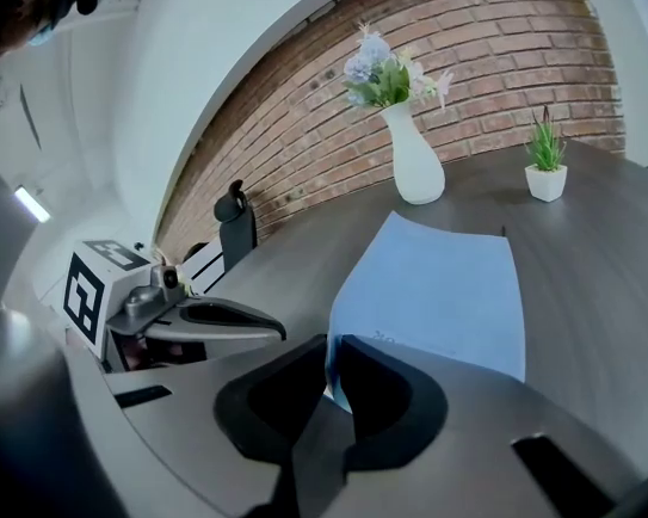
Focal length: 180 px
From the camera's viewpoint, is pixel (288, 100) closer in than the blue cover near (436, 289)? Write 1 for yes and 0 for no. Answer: 0
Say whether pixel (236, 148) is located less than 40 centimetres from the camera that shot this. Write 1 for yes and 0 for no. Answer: 0
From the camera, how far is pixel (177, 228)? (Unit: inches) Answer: 71.3 inches
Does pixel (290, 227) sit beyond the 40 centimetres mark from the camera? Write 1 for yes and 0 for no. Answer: 1
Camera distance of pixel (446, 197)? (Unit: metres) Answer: 0.303 metres
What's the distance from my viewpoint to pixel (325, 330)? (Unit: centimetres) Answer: 20.3 centimetres
